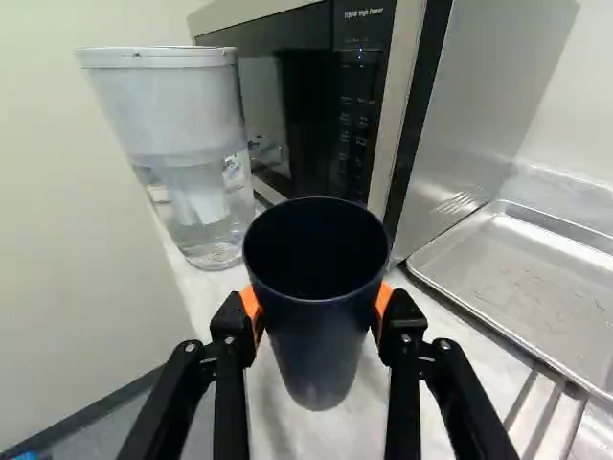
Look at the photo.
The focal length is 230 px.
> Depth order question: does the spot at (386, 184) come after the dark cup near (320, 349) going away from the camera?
Yes
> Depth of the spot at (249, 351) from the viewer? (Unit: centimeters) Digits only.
13.1
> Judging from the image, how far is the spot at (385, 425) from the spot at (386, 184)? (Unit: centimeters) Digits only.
20.6
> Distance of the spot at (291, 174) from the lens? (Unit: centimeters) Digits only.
33.3
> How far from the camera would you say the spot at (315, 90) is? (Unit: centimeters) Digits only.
22.9
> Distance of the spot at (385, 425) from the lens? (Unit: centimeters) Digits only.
18.9
